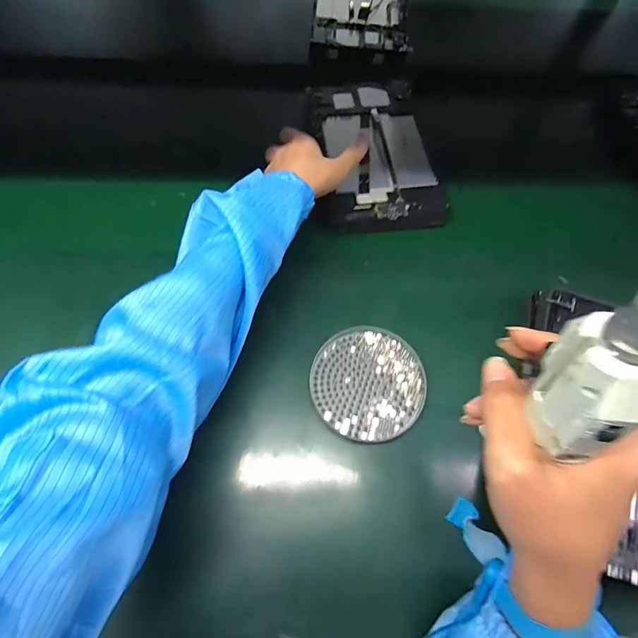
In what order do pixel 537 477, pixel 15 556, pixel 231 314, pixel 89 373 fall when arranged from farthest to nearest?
pixel 231 314, pixel 89 373, pixel 537 477, pixel 15 556

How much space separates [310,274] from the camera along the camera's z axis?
50.9cm

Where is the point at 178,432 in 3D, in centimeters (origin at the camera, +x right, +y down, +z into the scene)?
(-9.4, 7.6, 27.2)

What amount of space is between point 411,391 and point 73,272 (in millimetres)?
478

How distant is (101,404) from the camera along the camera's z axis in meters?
0.23

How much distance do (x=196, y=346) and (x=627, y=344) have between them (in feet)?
0.80

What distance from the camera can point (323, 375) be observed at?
41.5cm

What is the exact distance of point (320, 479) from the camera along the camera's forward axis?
47.9 cm

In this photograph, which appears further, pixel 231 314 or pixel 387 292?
pixel 387 292

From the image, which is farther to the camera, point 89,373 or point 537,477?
point 89,373

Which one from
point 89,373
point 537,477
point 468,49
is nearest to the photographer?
point 537,477

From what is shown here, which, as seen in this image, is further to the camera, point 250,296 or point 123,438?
point 250,296

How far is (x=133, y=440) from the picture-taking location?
0.23 metres

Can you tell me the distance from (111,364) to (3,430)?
6.1cm

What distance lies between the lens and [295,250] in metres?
0.50

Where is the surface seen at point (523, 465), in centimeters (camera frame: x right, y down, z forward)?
(9.5, 6.8, 18.9)

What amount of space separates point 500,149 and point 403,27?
0.854ft

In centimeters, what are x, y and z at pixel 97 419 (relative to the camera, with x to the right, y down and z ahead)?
(-12.1, 5.5, 22.2)

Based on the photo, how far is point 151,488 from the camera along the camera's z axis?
0.22 m

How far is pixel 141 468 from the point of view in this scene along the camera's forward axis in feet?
0.73

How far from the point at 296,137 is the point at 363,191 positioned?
4.36 inches

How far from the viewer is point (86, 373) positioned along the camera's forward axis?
0.787 feet

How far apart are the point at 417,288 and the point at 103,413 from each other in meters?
0.40
